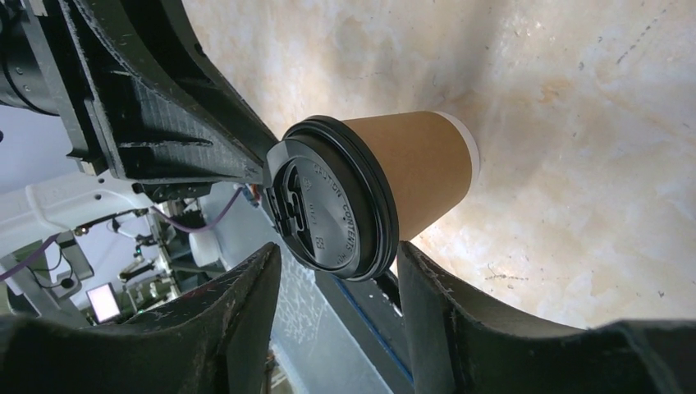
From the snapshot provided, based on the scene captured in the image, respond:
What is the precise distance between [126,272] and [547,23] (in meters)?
3.40

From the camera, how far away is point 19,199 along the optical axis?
38.3 centimetres

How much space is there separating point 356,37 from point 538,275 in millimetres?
205

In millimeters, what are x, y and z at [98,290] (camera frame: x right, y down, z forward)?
(-2344, 860, 3297)

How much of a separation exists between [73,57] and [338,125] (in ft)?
0.45

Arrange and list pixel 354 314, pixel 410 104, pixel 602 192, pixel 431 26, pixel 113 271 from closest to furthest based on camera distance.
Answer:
pixel 602 192 < pixel 431 26 < pixel 410 104 < pixel 354 314 < pixel 113 271

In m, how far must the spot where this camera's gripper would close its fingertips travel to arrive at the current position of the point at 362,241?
0.01

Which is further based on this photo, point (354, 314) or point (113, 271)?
point (113, 271)

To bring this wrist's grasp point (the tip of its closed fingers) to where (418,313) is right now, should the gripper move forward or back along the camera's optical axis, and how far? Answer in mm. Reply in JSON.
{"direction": "back", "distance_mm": 43}

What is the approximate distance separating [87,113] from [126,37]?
0.05 meters

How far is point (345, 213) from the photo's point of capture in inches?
6.10

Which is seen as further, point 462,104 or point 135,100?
point 462,104

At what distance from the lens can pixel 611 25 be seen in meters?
0.14

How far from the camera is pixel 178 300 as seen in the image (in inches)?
3.37

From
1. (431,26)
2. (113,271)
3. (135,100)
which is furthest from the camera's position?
(113,271)

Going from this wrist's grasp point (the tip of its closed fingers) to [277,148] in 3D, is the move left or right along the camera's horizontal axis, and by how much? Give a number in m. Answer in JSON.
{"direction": "left", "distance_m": 0.031}

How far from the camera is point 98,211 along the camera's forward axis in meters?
0.41

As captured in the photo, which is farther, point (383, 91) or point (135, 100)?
point (383, 91)

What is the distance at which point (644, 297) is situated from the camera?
16.5 centimetres

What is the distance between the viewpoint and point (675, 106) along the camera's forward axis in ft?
0.44

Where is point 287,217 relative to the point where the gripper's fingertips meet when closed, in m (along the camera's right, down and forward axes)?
(-0.029, -0.011, 0.045)

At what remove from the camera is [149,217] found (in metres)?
3.10

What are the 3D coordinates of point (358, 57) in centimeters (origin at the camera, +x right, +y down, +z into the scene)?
(0.8, -10.8, 27.1)

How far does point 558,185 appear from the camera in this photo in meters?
0.18

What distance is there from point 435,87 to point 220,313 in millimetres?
192

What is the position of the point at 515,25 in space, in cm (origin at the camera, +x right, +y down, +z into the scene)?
(8.1, -8.5, 17.1)

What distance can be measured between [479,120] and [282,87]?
24.4 cm
